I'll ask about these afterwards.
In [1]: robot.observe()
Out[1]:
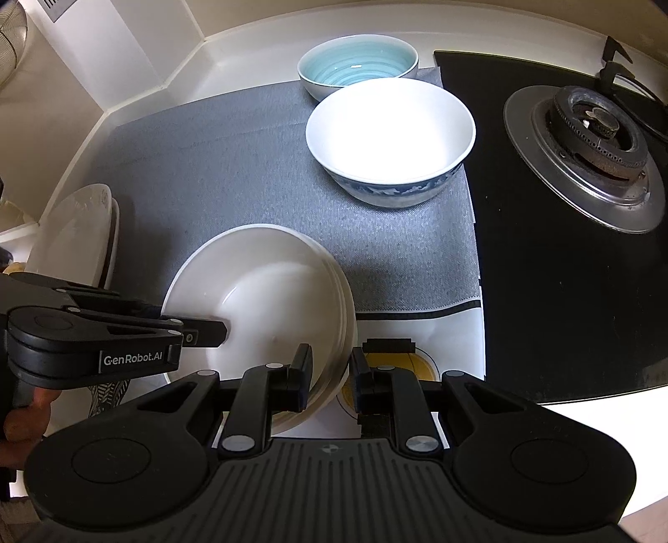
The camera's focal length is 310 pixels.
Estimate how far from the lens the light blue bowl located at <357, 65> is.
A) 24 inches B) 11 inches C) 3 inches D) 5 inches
B) 11 inches
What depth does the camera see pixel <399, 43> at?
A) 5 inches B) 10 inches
B) 10 inches
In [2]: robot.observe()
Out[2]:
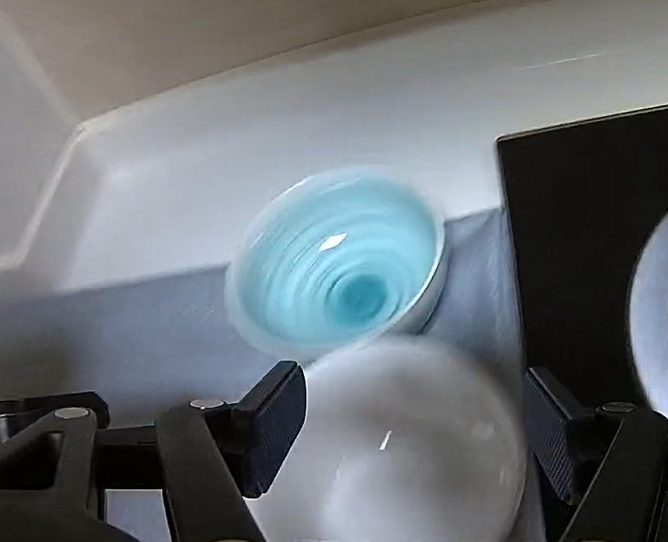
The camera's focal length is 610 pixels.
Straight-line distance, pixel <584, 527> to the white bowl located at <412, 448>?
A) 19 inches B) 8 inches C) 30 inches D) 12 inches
B) 8 inches
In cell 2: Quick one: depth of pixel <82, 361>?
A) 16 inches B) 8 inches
A) 16 inches
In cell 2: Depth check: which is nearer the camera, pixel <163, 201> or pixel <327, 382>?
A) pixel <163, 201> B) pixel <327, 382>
B) pixel <327, 382>
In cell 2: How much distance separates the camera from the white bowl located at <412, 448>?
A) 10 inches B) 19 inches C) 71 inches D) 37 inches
A) 10 inches
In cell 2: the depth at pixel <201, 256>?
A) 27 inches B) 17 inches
B) 17 inches
